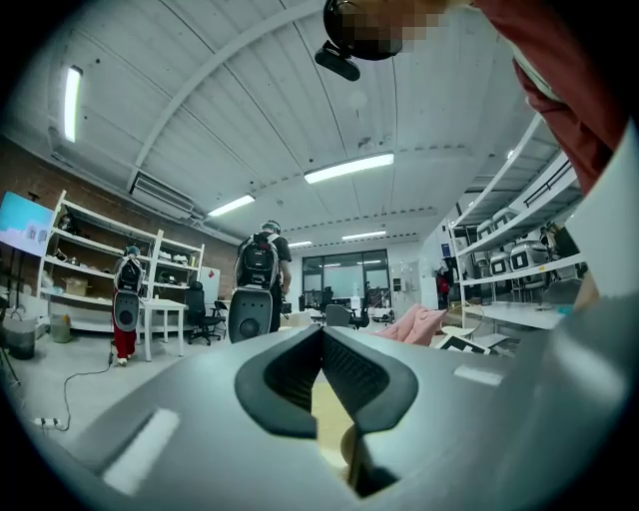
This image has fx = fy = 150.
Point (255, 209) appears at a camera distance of 3248 mm.
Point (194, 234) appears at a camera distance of 3204 mm.
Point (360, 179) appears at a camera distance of 2391 mm.
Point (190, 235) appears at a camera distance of 3092 mm.
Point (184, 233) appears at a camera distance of 2944 mm.
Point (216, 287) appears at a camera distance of 3123 mm.
